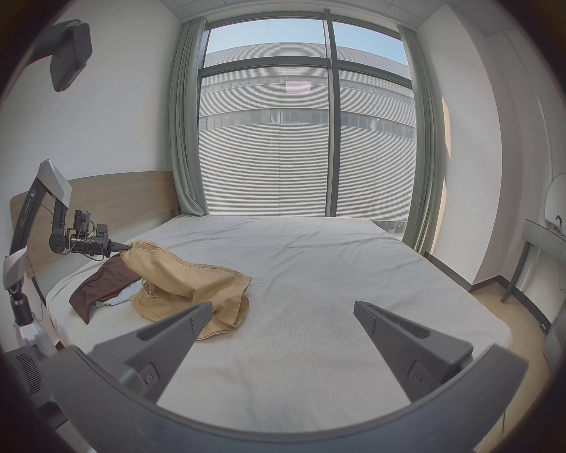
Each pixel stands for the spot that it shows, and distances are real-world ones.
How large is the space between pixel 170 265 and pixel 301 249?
0.587m

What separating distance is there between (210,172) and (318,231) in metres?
1.256

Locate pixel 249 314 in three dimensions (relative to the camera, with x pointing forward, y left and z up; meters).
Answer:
(0.393, 0.093, -0.248)

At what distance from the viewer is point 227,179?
4.925 feet

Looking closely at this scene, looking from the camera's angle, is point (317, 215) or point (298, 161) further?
point (317, 215)

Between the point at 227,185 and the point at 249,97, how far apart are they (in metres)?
0.958

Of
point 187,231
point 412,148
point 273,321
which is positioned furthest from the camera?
point 412,148

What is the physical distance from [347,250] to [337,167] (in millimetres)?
892

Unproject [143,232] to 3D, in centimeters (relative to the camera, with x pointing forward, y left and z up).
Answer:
(104.7, 121.2, -4.7)

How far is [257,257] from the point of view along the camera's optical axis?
0.707 metres

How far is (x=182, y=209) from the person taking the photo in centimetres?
141.1

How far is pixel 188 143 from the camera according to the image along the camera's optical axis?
3.975 feet

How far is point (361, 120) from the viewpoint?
3.989ft

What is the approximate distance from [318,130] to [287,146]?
360 millimetres

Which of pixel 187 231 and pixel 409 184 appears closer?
pixel 187 231

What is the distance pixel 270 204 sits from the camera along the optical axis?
1.577 m

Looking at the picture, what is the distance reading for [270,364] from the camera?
0.839 feet

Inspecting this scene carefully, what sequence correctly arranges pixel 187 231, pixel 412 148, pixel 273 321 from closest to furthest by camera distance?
1. pixel 273 321
2. pixel 187 231
3. pixel 412 148

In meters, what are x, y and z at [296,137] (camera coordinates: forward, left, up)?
(1.385, -0.142, 0.889)

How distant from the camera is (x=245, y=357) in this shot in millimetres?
269

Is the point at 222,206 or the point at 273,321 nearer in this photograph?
the point at 273,321

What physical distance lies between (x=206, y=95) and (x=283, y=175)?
4.135ft

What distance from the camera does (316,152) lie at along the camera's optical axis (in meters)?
1.424
